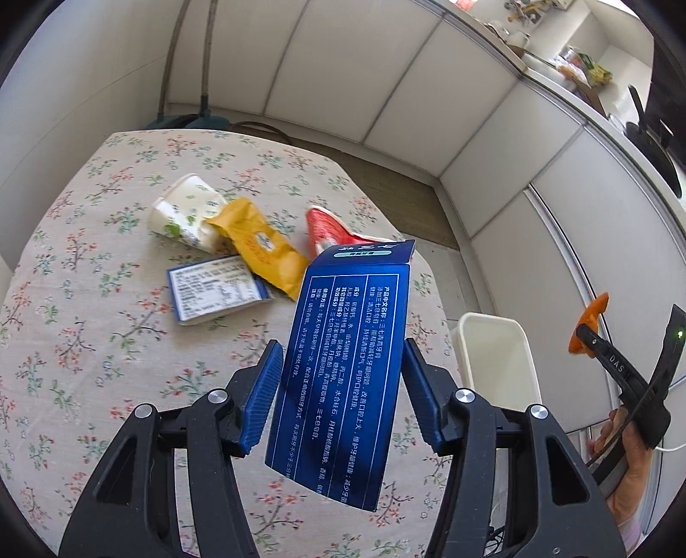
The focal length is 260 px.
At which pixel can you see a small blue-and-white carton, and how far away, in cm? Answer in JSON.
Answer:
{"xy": [215, 296], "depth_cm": 23.0}

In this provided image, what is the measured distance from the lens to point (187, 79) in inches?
23.70

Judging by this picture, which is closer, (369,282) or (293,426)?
(293,426)

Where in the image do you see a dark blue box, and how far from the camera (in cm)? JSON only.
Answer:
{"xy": [347, 356], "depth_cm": 10.7}

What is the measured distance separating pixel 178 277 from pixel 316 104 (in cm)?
85.7

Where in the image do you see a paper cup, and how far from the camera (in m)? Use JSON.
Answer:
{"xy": [185, 215], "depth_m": 0.242}

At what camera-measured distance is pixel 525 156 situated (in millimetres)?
670

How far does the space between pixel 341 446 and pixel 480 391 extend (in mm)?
563

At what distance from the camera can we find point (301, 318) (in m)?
0.13

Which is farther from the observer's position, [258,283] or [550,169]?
[550,169]

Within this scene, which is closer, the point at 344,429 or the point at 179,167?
the point at 344,429

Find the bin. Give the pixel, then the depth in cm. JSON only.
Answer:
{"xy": [489, 365], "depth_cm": 50.6}

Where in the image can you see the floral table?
(86, 344)

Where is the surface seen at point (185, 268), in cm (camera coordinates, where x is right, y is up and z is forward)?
(-15.5, 1.2, 22.9)

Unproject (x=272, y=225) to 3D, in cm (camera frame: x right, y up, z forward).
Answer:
(-8.8, 6.9, 32.0)

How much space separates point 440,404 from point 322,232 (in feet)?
0.78

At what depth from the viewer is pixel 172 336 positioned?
209 mm

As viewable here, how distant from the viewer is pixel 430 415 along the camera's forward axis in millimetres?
73

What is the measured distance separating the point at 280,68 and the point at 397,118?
1.557ft

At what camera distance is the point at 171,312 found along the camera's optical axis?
219 millimetres

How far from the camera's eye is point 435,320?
1.180ft

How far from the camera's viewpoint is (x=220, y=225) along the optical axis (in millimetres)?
240

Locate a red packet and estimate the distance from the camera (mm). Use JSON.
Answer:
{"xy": [330, 236], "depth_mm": 281}
